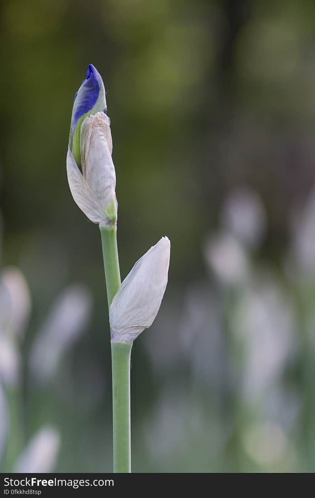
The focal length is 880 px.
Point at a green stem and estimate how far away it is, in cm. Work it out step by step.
Position in the image: (117, 360)
Edges: (109, 227), (125, 472)
Size in the image = sqrt((125 - 109)^2 + (472 - 227)^2) = 246 px
True size ≈ 10.1 cm
Distance from the camera = focal length * true size / size in the image = 880 * 10.1 / 246 = 36.1 cm
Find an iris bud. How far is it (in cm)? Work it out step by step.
Position in the image: (140, 293)
Edges: (117, 341), (167, 238)
Size in the image = sqrt((167 - 117)^2 + (341 - 238)^2) = 114 px
True size ≈ 4.9 cm
Distance from the camera = focal length * true size / size in the image = 880 * 4.9 / 114 = 37.8 cm
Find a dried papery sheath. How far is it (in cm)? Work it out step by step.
Position in the image: (94, 171)
Edges: (92, 115), (96, 222)
Size in the image = sqrt((96 - 92)^2 + (222 - 115)^2) = 107 px
True size ≈ 4.5 cm
Distance from the camera = focal length * true size / size in the image = 880 * 4.5 / 107 = 37.0 cm
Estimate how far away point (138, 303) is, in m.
0.372
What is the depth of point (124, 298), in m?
0.369
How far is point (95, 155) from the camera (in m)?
0.369
